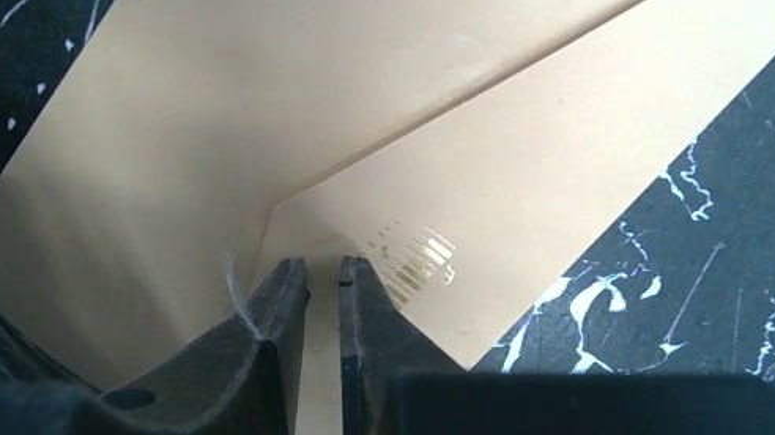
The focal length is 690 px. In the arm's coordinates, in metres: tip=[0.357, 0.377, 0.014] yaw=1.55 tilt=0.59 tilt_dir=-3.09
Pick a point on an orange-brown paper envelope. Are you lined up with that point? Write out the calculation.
Orange-brown paper envelope: at (457, 0)
Going straight down, the gripper lands at: (318, 269)
Gap right in the image: about 0.029 m
Gap up in the image: about 0.058 m
Image right, in the arm's axes = (cos(yaw), sin(yaw)) = (cos(1.55), sin(1.55)) = (0.021, 1.000)
Image up, in the arm's axes = (-sin(yaw), cos(yaw)) = (-1.000, 0.021)
Move = gap right * image right + gap up * image up = 0.029 * (0.021, 1.000) + 0.058 * (-1.000, 0.021) = (-0.057, 0.030) m
Target = tip + move = (0.357, 0.377) + (-0.057, 0.030) = (0.300, 0.407) m
Distance to move = sqrt((-0.057)^2 + 0.030^2) = 0.064 m
Lined up (within 0.02 m)? 0.064 >= 0.02, so no
